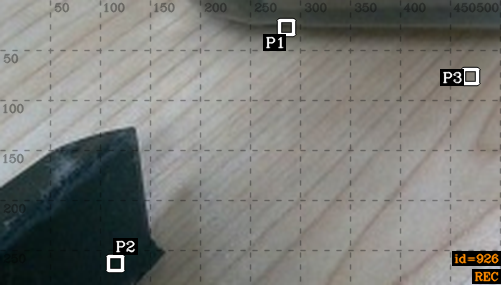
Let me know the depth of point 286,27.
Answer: That's 11.7 centimetres.
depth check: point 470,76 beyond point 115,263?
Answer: Yes.
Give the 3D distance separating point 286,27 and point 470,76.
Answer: 4.2 centimetres or so.
